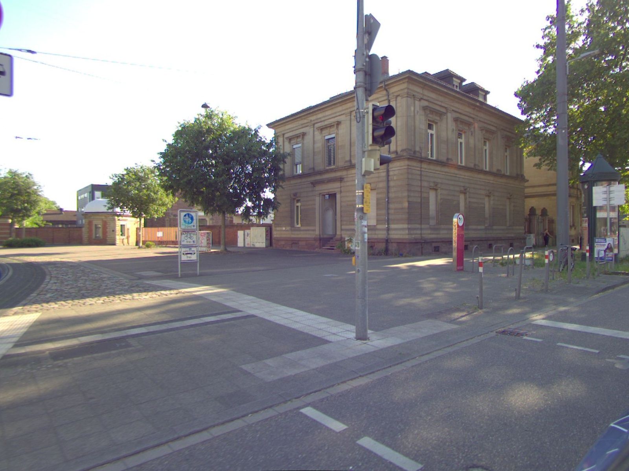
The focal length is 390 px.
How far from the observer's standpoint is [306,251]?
2499 cm

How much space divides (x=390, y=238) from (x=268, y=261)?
293 inches

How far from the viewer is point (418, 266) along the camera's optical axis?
14988 mm

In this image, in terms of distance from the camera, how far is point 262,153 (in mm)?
25182

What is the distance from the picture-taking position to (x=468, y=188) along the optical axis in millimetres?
25630

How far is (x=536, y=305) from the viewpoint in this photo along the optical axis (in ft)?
26.8

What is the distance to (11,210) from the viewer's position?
123 ft

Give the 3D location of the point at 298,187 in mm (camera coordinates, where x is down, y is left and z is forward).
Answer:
(-3393, 1188, 28798)

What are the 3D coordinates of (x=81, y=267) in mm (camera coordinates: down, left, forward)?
(1337, 10204, 16966)

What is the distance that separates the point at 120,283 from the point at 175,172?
42.9ft

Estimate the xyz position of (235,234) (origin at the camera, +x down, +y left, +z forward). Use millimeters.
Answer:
(-114, 7261, 35707)

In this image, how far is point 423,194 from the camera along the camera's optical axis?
2233 cm

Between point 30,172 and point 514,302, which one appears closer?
point 514,302

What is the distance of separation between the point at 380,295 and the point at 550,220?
3282cm

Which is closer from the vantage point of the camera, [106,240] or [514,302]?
[514,302]

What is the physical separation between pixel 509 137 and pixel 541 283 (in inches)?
882

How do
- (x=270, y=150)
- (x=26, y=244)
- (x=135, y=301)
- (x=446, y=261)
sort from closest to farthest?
(x=135, y=301) → (x=446, y=261) → (x=270, y=150) → (x=26, y=244)

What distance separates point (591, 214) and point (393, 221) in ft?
31.6

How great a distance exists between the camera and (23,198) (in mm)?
38351

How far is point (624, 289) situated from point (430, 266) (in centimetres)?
598

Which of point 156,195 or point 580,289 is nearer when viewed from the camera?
point 580,289

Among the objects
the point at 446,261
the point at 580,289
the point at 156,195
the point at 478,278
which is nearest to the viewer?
the point at 580,289

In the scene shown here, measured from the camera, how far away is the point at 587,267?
14.9m
